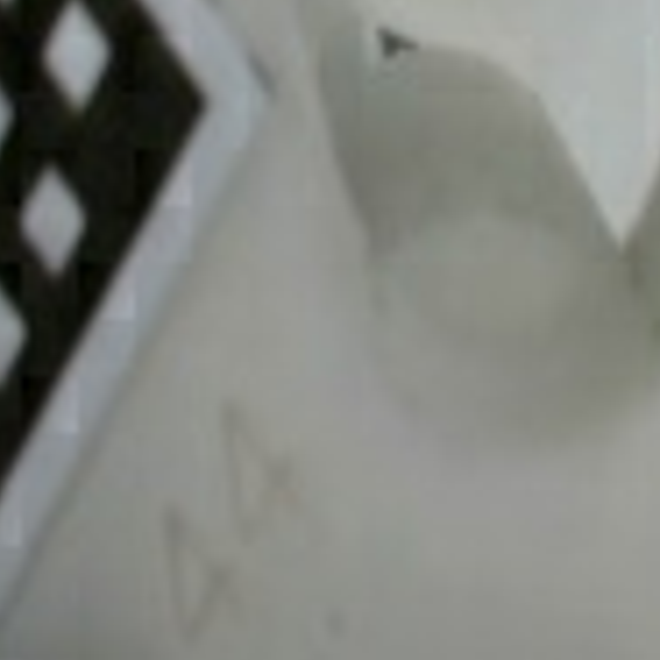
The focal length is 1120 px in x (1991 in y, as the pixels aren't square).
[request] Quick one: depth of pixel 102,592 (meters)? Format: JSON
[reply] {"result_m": 0.06}
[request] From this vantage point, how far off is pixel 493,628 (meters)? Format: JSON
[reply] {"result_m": 0.06}
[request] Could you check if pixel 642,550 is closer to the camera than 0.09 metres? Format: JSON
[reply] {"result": true}
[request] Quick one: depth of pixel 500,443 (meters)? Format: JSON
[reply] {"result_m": 0.06}
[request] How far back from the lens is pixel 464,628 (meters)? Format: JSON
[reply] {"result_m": 0.06}
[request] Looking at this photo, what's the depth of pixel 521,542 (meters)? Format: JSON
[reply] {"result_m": 0.06}
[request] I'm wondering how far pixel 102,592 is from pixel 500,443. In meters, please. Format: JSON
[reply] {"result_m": 0.02}
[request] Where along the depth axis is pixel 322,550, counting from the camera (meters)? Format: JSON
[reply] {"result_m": 0.06}
